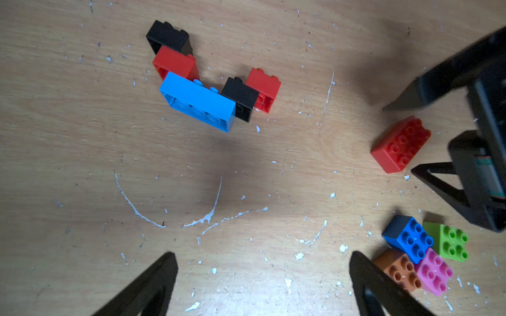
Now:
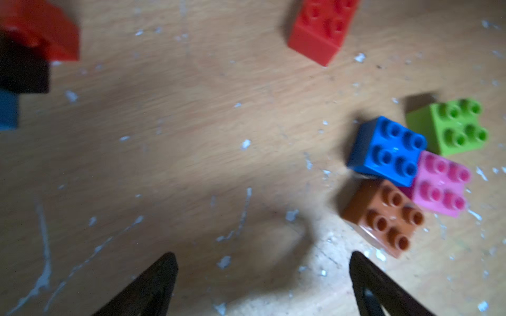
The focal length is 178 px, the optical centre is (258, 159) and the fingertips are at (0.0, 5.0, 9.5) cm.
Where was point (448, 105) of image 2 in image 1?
[450, 228]
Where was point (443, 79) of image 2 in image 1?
[450, 212]
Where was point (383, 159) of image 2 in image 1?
[408, 241]
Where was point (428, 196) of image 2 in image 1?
[426, 274]
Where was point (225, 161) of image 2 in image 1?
[319, 199]
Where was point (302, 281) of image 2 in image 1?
[337, 291]
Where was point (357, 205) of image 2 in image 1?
[384, 260]
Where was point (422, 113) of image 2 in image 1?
[433, 226]
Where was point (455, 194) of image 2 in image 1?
[441, 281]
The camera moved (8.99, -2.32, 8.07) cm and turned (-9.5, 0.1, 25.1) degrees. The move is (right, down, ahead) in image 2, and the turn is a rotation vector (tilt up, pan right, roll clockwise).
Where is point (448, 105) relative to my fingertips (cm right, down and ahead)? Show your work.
In image 1: (450, 228)
Lens distortion: small
With the camera's turn undone = (450, 228) rotated by (9.5, -0.1, -25.1) degrees = (452, 112)
Shift in y = 112 − 105 = 7 px, too small to triangulate
Estimated depth ≈ 10.9 cm
Right of the camera = (x − centre x) × depth / focal length = (448 − 258) × 10.9 / 178 = 11.6 cm
Down from the camera = (y − centre y) × depth / focal length = (105 − 159) × 10.9 / 178 = -3.3 cm
From the fingertips = (right, down, depth) − fingertips = (11.6, -3.3, 10.9) − (0.0, 5.0, 9.5) = (11.6, -8.3, 1.4) cm
Would the fingertips close on that exact spot? no
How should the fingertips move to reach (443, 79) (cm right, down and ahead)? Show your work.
In image 1: (450, 212)
Lens distortion: small, but non-square pixels can throw off triangulation
Estimated depth ≈ 13.7 cm
Right of the camera ≈ 14.3 cm
Down from the camera ≈ -5.8 cm
From the fingertips = (right, down, depth) − fingertips = (14.3, -5.8, 13.7) − (0.0, 5.0, 9.5) = (14.3, -10.8, 4.2) cm
Would the fingertips close on that exact spot? no
